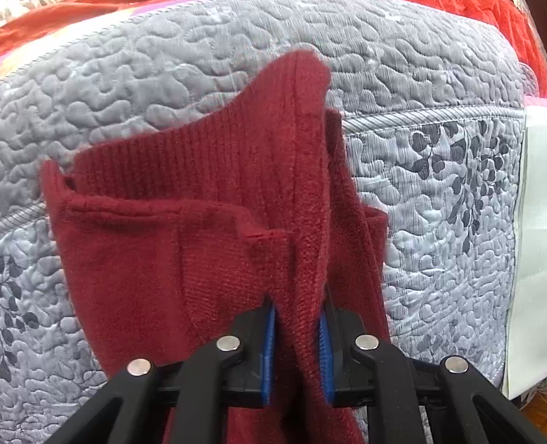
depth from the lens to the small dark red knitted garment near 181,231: 0.169 metres
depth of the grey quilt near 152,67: 0.200 metres
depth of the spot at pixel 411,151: 0.256 metres
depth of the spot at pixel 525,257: 0.376 metres
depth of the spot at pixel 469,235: 0.303 metres
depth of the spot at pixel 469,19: 0.256 metres
